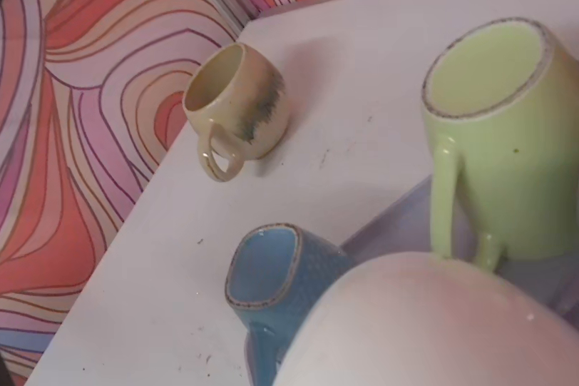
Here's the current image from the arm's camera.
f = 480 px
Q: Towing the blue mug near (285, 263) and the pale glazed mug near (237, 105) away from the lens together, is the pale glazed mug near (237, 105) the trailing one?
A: no
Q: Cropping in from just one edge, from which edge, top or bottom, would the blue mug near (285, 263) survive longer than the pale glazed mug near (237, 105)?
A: top
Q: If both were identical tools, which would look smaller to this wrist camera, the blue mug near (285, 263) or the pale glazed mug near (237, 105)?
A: the pale glazed mug
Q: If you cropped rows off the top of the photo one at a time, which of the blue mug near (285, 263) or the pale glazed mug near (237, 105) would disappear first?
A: the pale glazed mug
